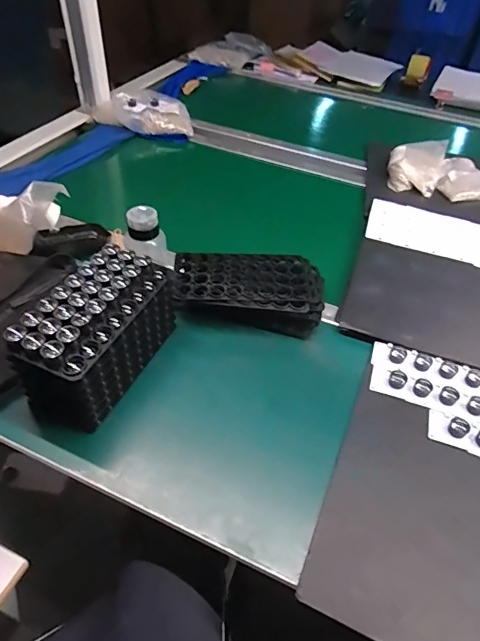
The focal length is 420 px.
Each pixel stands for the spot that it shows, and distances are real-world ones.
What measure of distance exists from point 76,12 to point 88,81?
0.473 ft

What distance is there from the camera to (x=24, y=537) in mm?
1078

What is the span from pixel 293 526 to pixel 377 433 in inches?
6.17

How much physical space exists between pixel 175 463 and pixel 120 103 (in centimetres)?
91.6

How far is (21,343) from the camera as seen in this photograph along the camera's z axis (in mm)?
433

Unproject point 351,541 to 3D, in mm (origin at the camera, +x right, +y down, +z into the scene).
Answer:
(113, 225, 433)

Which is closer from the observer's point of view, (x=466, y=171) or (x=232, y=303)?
(x=232, y=303)

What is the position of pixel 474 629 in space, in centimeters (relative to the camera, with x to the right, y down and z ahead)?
(21.5, 28.3, 38.8)

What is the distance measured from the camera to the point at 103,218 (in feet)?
3.66

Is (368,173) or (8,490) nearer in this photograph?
(368,173)

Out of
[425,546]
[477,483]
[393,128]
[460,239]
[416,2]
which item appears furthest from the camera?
[416,2]

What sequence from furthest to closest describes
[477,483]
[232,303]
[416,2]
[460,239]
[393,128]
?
1. [416,2]
2. [393,128]
3. [460,239]
4. [232,303]
5. [477,483]

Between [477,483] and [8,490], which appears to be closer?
[477,483]

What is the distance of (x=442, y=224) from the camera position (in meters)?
0.80

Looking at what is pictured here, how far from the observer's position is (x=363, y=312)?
25.15 inches

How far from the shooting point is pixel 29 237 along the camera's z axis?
0.63 m

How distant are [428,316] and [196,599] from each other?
0.50 metres

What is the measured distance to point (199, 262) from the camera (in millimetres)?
631

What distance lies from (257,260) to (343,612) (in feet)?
1.46

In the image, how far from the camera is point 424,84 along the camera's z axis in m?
1.34

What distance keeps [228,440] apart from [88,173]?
0.85 metres

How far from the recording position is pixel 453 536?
1.446 feet

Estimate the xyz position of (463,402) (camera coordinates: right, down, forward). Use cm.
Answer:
(28.7, 10.5, 54.4)
